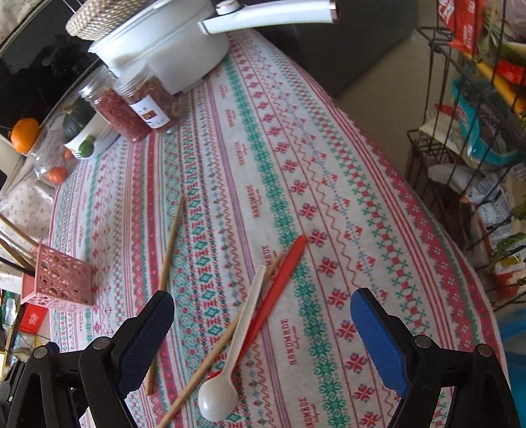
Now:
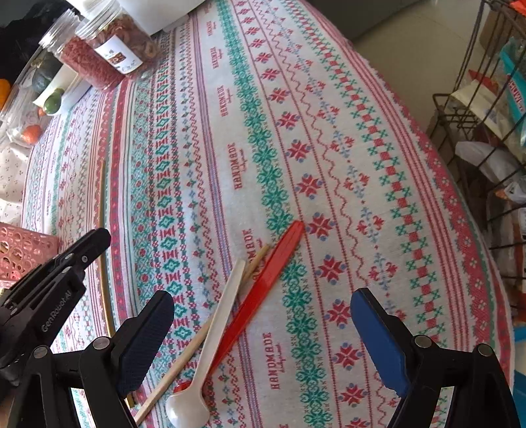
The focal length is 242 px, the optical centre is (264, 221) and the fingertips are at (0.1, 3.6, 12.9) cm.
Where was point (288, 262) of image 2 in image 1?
[296, 265]
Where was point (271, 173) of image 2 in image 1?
[280, 204]
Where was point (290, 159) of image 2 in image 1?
[293, 194]
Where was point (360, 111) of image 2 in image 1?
[341, 154]
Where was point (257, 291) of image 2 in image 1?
[275, 289]
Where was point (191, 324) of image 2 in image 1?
[223, 321]
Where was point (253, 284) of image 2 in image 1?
[271, 284]
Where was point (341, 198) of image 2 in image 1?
[331, 217]
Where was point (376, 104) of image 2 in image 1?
[353, 147]
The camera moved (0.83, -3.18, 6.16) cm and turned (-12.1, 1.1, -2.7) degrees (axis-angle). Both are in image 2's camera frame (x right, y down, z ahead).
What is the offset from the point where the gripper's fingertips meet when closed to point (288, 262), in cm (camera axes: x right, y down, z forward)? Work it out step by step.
Match in image 1: (296, 265)
Lens distortion: small
Without the rotation = (296, 265) rotated by (12.1, -1.1, 2.7) degrees = (290, 215)
Shift in y = 215 - 262 = -47 px
Pixels from centre = 215 - 221 = -6 px
Depth = (focal length * move down - pixels from centre * move ahead) / shift = (242 * (-3.18) - (-6) * 6.16) / (-47) = (-769.56 - (-36.96)) / (-47) = -732.6 / (-47) = 15.6 cm
Right of the camera = (x - centre x) * depth / focal length = (288 - 264) * 15.6 / 242 = 1.5 cm
Down from the camera = (y - centre y) * depth / focal length = (262 - 221) * 15.6 / 242 = 2.6 cm
From the fingertips = (right, down, depth) - fingertips = (1.5, 2.6, 15.6) - (0.1, 3.6, 12.9) = (1.4, -1.0, 2.7) cm
Would closing now pinch that exact spot? no
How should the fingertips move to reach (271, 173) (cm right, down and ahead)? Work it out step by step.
Match in image 1: (280, 204)
Lens distortion: small
Without the rotation = (280, 204) rotated by (12.1, -1.1, 2.7) degrees = (278, 152)
Shift in y = 152 - 173 = -21 px
Pixels from centre = 152 - 221 = -69 px
Depth = (focal length * move down - pixels from centre * move ahead) / shift = (242 * (-3.18) - (-69) * 6.16) / (-21) = (-769.56 - (-425.04)) / (-21) = -344.52 / (-21) = 16.4 cm
Right of the camera = (x - centre x) * depth / focal length = (271 - 264) * 16.4 / 242 = 0.5 cm
Down from the camera = (y - centre y) * depth / focal length = (173 - 221) * 16.4 / 242 = -3.3 cm
From the fingertips = (right, down, depth) - fingertips = (0.5, -3.3, 16.4) - (0.1, 3.6, 12.9) = (0.4, -6.9, 3.5) cm
Would closing now pinch that exact spot? no
